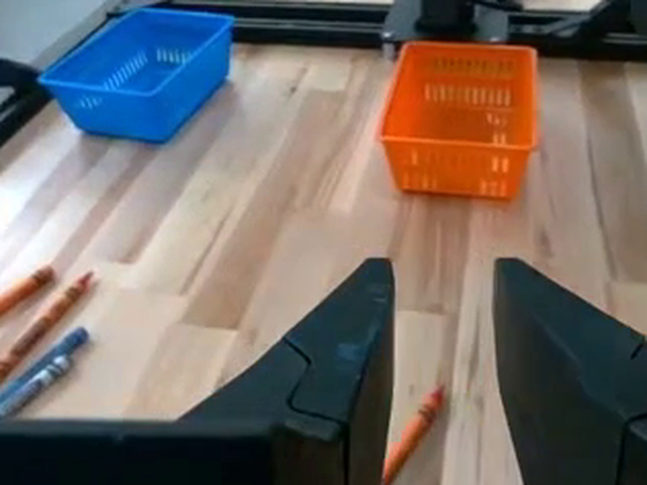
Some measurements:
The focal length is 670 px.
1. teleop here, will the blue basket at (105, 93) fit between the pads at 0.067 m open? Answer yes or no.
no
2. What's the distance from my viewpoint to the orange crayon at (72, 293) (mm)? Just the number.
424
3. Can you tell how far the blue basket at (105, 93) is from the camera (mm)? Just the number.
531
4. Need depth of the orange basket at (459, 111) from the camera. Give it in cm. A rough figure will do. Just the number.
59
